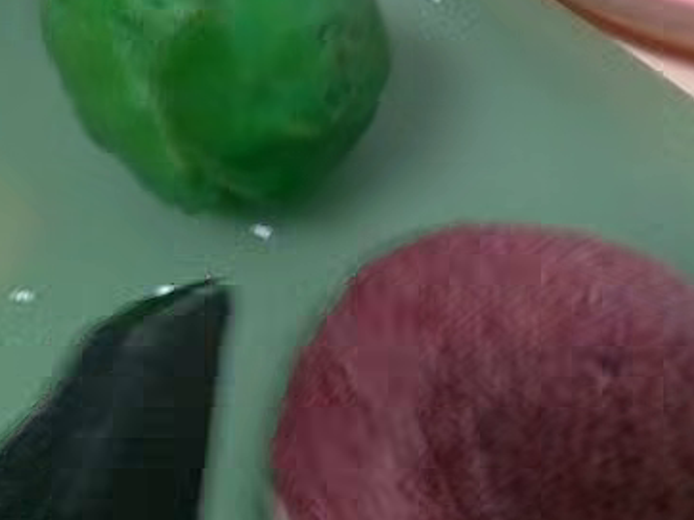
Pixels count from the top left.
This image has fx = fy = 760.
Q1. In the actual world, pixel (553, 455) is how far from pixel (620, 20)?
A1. About 141 mm, straight-line.

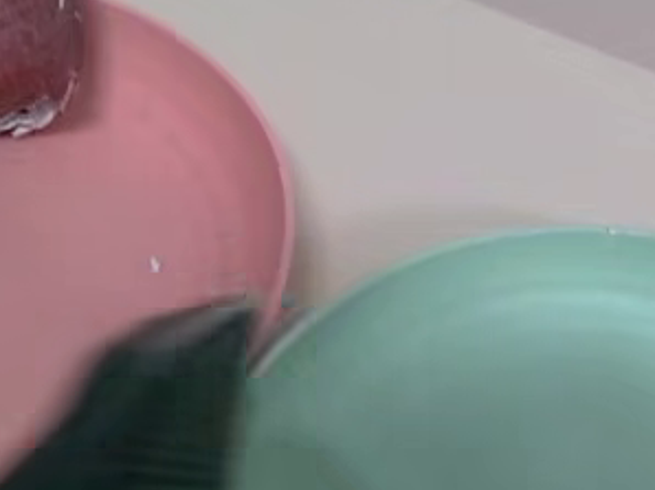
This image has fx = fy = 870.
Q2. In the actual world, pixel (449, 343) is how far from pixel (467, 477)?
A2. About 34 mm, straight-line.

